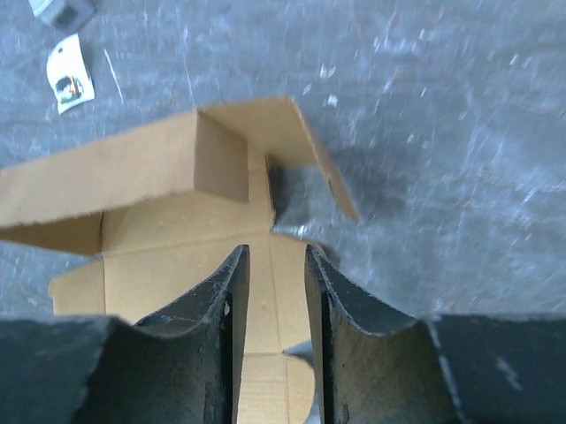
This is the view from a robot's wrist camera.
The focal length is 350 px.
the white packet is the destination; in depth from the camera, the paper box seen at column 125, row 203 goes farther
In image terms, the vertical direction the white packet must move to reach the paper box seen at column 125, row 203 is down.
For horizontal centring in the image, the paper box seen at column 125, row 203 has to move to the right.
